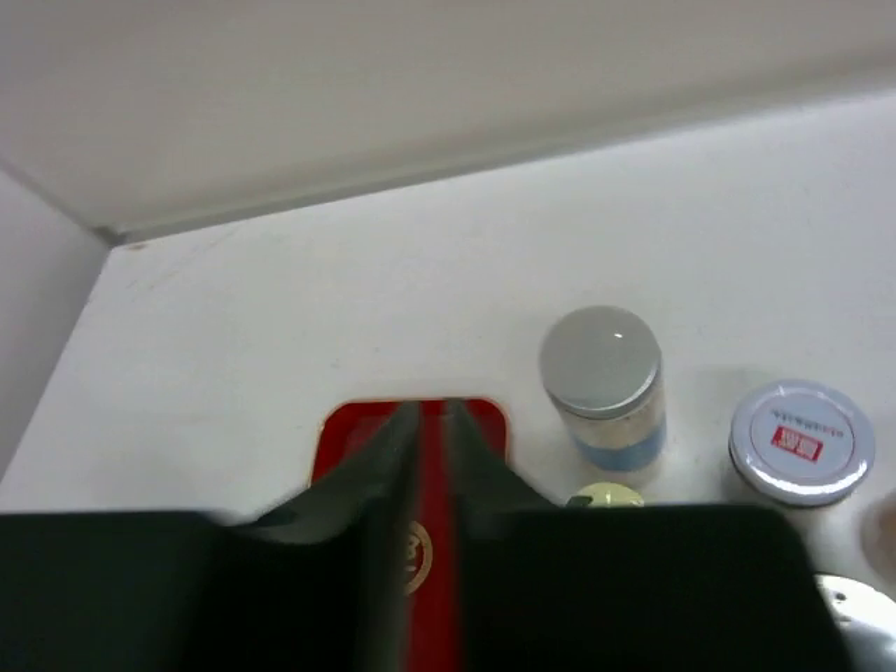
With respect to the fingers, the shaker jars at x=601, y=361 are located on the right.
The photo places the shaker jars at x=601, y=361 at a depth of 26.3 centimetres.
